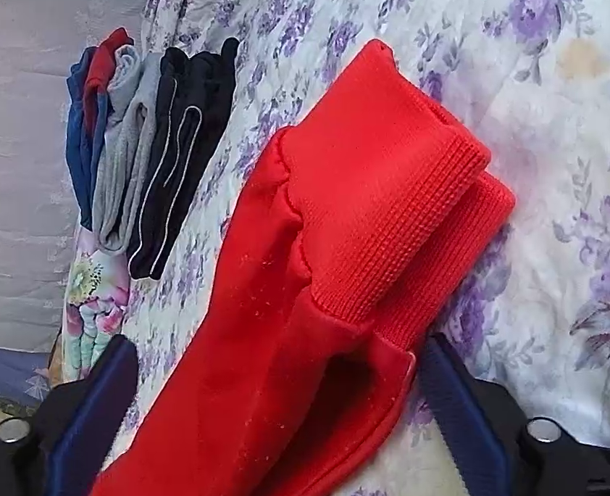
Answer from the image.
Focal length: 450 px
Can you tell how much farther the camera is from point (303, 390) than from point (573, 384) in mm? Format: JSON Answer: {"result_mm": 45}
How much distance separates the camera from point (337, 292) in mm? Format: JSON Answer: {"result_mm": 105}
how far away is point (181, 327) from the camera in this shot
Report lengths in mm. Format: JSON Answer: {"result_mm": 401}
Point (159, 143) and point (392, 268): which one is nearer to the camera? Format: JSON Answer: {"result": "point (392, 268)"}
Distance of point (36, 131) from the lens in mm? Format: JSON Answer: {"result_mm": 852}
So how far is point (36, 131) from point (159, 143) in mm? Format: JSON Answer: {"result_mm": 599}
